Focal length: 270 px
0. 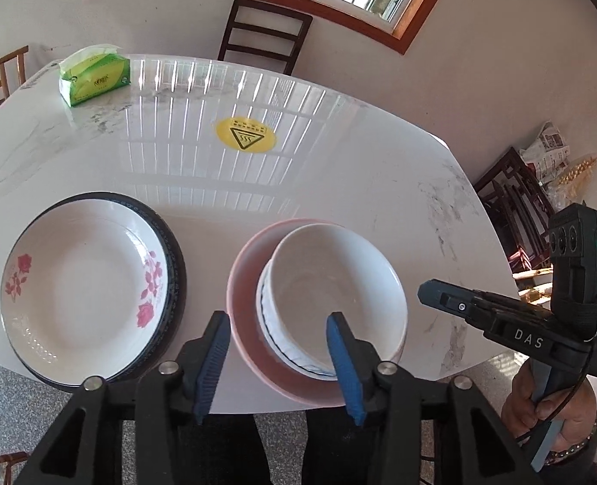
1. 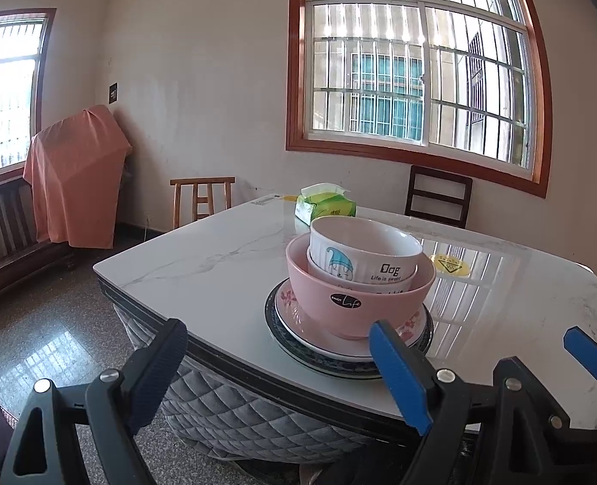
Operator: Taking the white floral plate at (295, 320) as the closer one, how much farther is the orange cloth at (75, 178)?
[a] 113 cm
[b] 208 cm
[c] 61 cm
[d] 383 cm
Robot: [a] 113 cm
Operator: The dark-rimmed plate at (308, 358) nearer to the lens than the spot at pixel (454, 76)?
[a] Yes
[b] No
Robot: [a] Yes
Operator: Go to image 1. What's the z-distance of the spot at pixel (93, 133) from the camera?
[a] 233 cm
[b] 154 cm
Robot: [b] 154 cm
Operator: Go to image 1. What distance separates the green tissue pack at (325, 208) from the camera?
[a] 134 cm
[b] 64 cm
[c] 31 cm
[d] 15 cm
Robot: [b] 64 cm
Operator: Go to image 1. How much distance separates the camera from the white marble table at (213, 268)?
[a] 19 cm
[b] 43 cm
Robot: [b] 43 cm
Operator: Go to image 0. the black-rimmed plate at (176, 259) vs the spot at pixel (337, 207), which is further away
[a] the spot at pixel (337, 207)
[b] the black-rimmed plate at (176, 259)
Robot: [a] the spot at pixel (337, 207)
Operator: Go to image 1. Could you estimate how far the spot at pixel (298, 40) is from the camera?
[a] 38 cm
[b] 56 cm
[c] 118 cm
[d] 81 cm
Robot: [c] 118 cm
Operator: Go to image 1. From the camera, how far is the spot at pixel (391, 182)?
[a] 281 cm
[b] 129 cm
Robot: [b] 129 cm
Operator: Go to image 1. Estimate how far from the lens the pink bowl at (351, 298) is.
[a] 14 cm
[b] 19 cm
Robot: [b] 19 cm
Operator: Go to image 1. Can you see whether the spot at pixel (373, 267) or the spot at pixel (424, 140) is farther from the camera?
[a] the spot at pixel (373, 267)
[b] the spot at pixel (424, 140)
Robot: [b] the spot at pixel (424, 140)
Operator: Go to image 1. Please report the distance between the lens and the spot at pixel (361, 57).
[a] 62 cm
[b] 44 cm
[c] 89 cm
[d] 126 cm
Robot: [d] 126 cm
